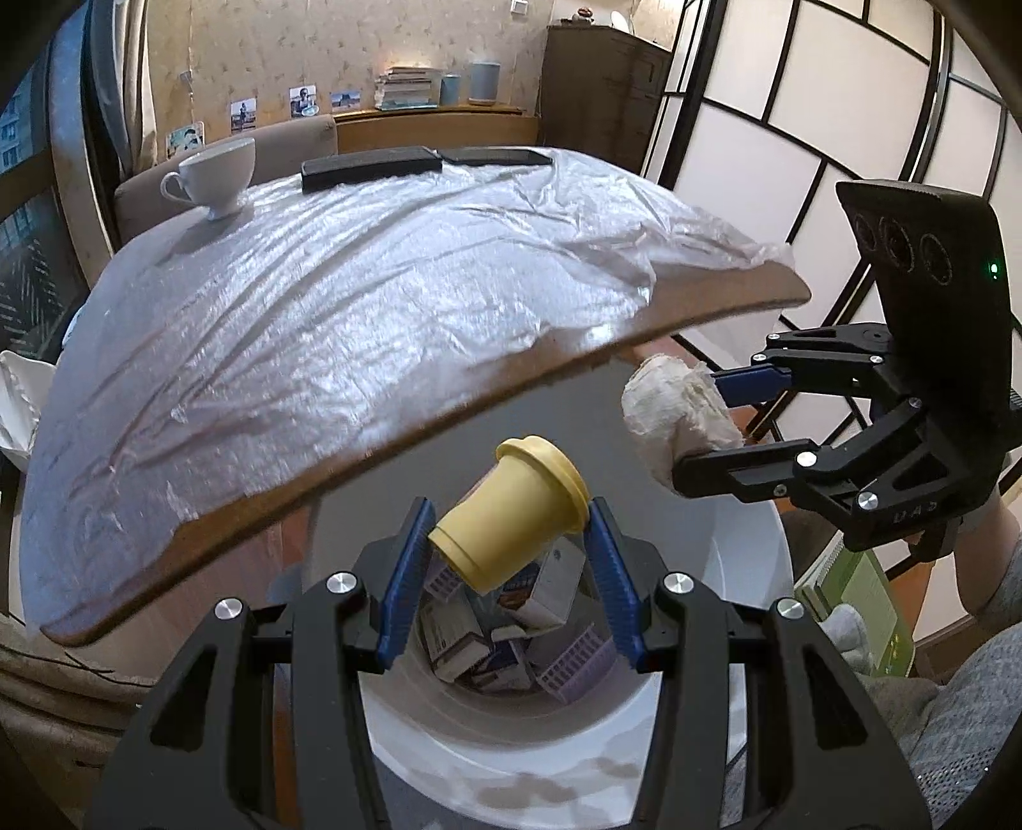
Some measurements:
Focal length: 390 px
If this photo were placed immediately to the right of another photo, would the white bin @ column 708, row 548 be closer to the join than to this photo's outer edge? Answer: no
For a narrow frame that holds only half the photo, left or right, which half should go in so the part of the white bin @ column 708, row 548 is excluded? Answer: left
